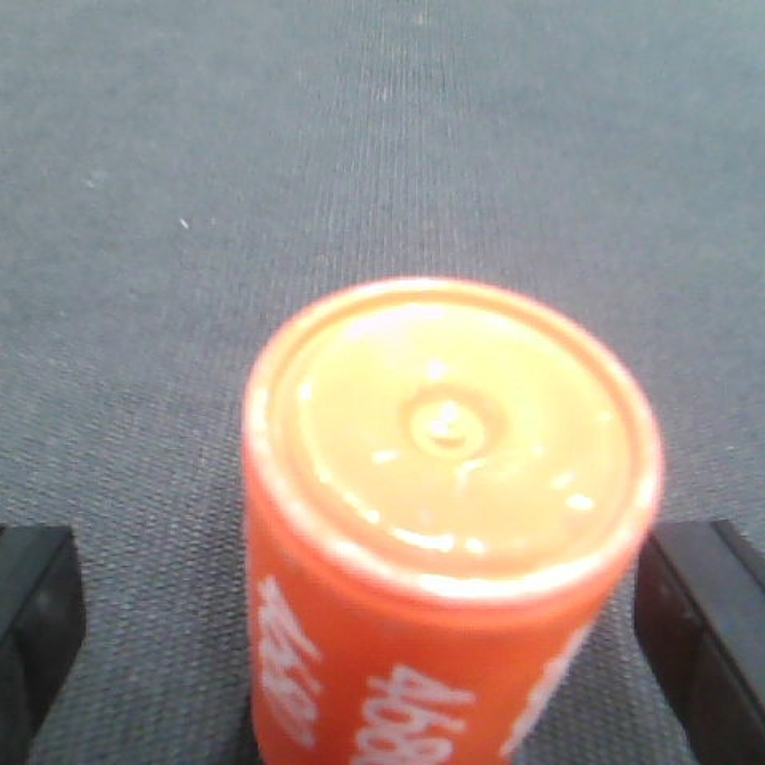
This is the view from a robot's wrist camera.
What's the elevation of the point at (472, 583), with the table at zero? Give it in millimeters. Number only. 78
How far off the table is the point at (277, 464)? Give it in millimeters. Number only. 77
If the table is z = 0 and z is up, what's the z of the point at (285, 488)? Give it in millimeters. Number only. 77
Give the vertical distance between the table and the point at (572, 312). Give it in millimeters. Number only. 0
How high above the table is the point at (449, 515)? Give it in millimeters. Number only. 79
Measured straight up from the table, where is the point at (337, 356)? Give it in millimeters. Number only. 77
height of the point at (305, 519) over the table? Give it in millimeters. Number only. 77
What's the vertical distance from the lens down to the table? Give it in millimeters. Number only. 144
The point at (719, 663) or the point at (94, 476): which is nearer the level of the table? point at (94, 476)
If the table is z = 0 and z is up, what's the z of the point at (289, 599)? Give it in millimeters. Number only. 65
